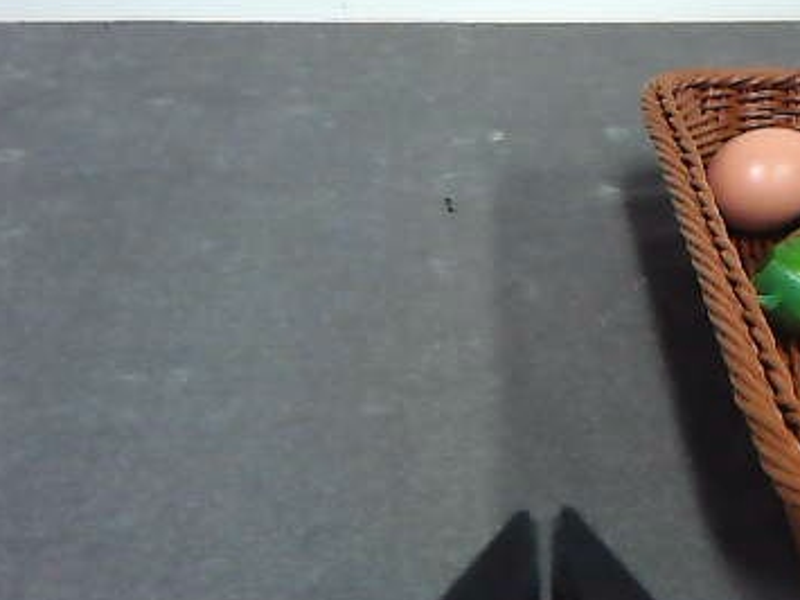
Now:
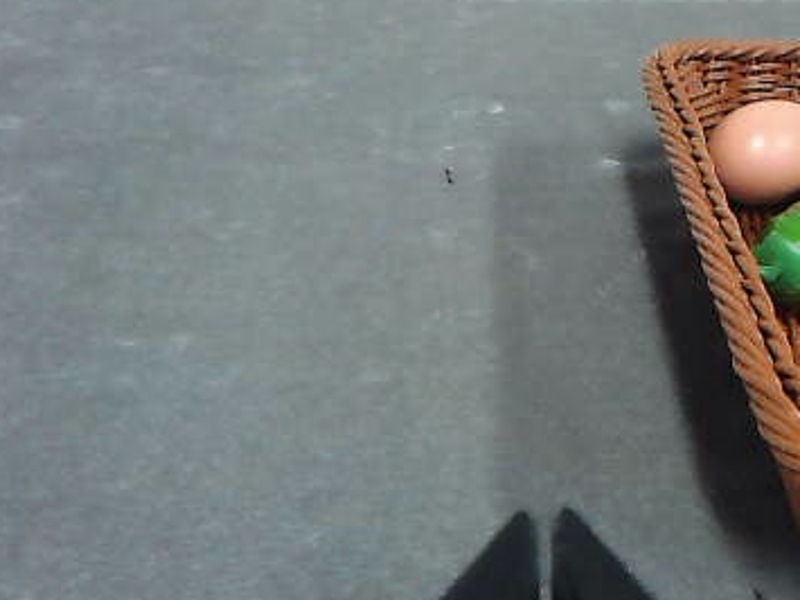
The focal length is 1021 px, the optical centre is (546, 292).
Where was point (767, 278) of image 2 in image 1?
[767, 308]
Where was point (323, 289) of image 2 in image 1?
[324, 321]
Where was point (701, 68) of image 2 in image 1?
[700, 96]
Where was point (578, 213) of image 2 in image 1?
[578, 241]
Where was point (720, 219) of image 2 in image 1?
[719, 250]
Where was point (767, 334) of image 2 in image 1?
[767, 367]
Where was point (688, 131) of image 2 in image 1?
[687, 161]
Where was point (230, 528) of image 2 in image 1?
[232, 565]
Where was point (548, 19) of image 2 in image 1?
[547, 46]
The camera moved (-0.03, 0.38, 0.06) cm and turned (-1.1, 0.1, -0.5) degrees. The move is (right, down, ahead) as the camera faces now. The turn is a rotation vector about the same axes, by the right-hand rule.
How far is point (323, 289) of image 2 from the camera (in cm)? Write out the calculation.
In image 1: (324, 321)
Lens distortion: small
Without the rotation = (324, 321) rotated by (1.1, -0.1, 0.5) degrees = (322, 299)
Shift in y = 299 − 289 = 10 px
Pixels from centre = 299 − 292 = 7 px
Depth = (focal length × move down − pixels from centre × move ahead) / shift = (1021 × 0.38 − 7 × 0.06) / 10 = (387.98 − 0.42) / 10 = 387.56 / 10 = 38.8 cm
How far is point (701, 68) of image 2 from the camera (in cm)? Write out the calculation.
In image 1: (700, 96)
Lens distortion: small
Without the rotation = (700, 96) rotated by (1.1, -0.1, 0.5) degrees = (701, 77)
Shift in y = 77 − 68 = 9 px, too small to triangulate
Estimated depth ≈ 45.9 cm
